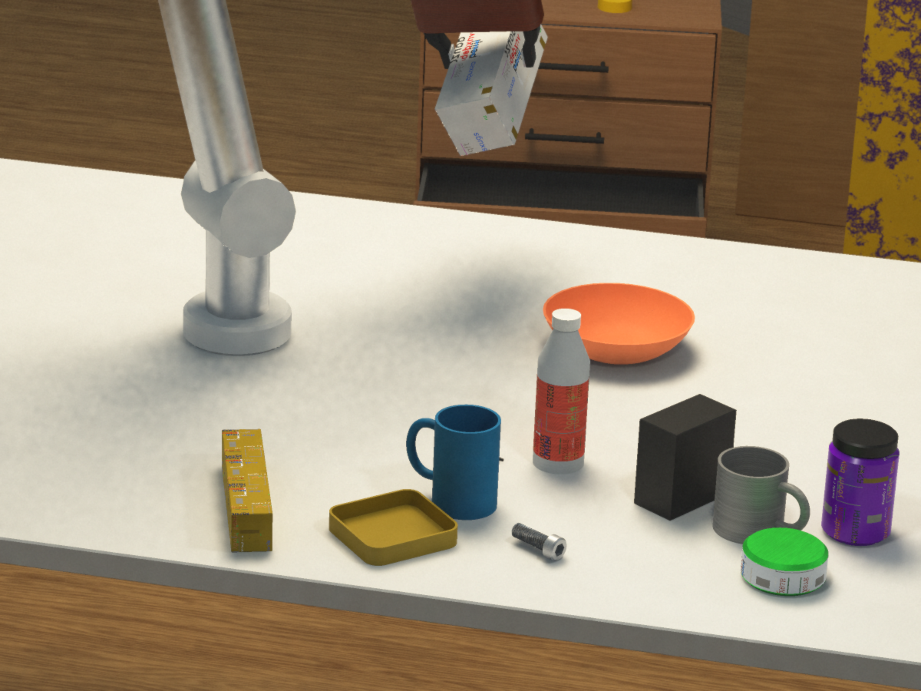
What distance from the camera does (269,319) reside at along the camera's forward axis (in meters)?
3.401

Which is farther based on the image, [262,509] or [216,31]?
[216,31]

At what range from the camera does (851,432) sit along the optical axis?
9.864 feet

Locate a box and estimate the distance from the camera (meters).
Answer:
(486, 90), 3.388 meters

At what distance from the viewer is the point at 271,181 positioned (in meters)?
3.324

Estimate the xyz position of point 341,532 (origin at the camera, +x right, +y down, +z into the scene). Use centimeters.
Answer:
(-12.0, 18.8, 299.4)

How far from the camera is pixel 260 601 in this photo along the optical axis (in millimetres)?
4531

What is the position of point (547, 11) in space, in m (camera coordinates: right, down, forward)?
(0.149, -0.571, 5.108)

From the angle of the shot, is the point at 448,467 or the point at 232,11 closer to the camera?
the point at 448,467

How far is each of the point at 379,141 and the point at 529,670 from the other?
7.144 feet

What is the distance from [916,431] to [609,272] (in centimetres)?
52.3

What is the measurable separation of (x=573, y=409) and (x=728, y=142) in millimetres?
3356

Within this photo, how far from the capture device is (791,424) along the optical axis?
10.762 feet

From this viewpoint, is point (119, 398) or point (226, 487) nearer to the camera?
point (226, 487)

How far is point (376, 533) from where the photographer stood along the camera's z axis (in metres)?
3.010

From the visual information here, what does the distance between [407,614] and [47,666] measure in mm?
1535

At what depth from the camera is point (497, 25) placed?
11.164ft

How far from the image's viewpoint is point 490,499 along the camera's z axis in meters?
3.052
